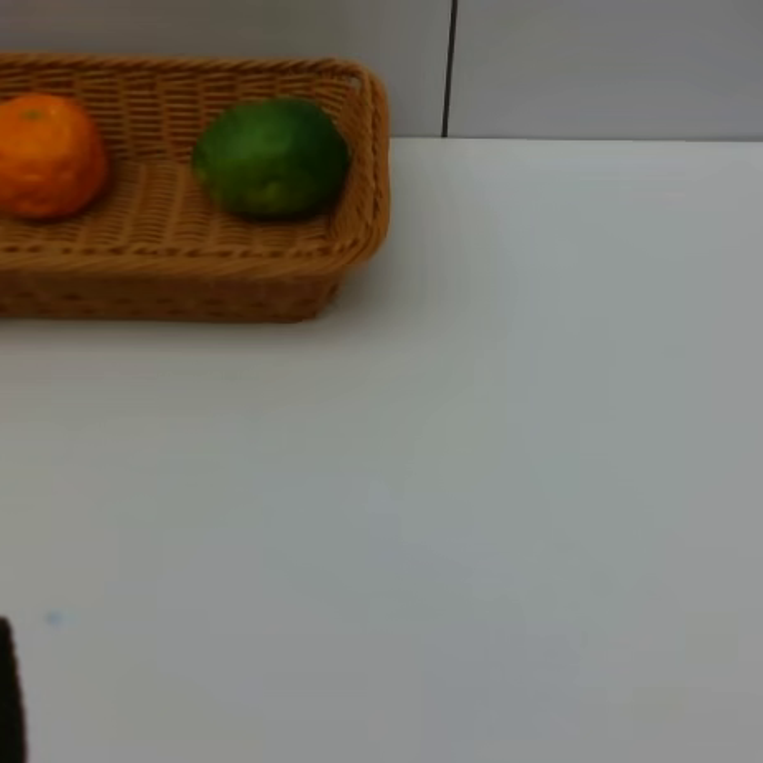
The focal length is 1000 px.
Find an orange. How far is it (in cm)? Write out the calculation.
Position in the image: (40, 161)
Opposite edges: (40, 94), (40, 218)
Span in the image = 218 - 94 = 124 px
Real span ~ 7.1 cm
Depth = focal length * real span / span in the image = 1000 * 7.1 / 124 = 57.3 cm
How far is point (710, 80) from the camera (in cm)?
63.2
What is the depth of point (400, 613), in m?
0.43
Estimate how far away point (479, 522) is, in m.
0.46
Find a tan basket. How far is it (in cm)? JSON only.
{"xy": [154, 255], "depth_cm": 48.5}
